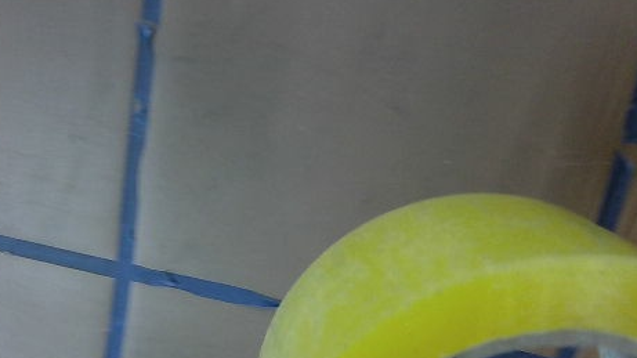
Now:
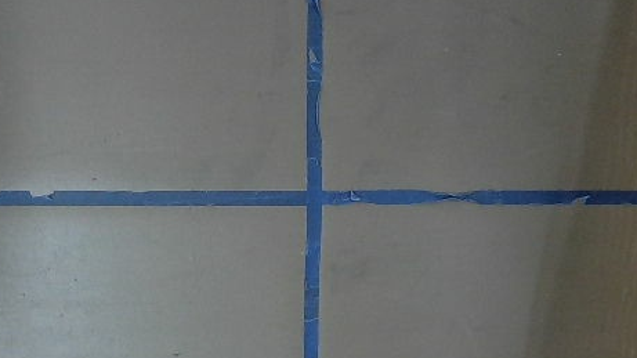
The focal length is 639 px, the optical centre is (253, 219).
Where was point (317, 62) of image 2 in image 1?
[142, 113]
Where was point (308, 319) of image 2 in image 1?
out of view
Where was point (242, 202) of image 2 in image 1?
[43, 257]
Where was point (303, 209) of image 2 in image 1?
[110, 281]
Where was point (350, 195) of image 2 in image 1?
[164, 277]
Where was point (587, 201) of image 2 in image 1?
hidden
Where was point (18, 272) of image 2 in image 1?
out of view
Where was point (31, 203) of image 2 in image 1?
out of view
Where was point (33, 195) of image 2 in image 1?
out of view
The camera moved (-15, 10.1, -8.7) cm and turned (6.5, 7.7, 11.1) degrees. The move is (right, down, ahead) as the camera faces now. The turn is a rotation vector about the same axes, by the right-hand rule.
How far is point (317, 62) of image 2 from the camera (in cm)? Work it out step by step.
In image 1: (142, 113)
Lens distortion: small
Corrected for the turn = (142, 113) rotated by (-6.5, -7.7, -11.1) degrees = (41, 216)
Disparity in x = 41 − 317 = -276 px
Pixels from centre = 41 − 253 = -212 px
Depth = (focal length × move right − pixels from centre × move ahead) ÷ disparity = (639 × (-15) − (-212) × (-8.7)) ÷ (-276) = (-9585 − 1844.4) ÷ (-276) = -11429.4 ÷ (-276) = 41.4 cm
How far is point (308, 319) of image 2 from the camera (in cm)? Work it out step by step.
In image 1: out of view, so can't triangulate
Depth ≈ 43.8 cm
